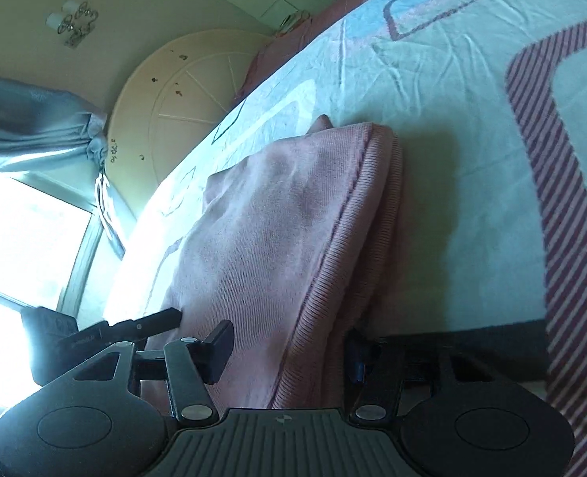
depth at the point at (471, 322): 9.9 cm
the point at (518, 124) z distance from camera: 10.6 cm
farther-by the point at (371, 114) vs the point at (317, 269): 7.4 cm
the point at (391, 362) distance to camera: 7.9 cm
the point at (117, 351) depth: 7.7 cm
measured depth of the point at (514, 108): 10.9 cm
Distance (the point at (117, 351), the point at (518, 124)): 19.1 cm
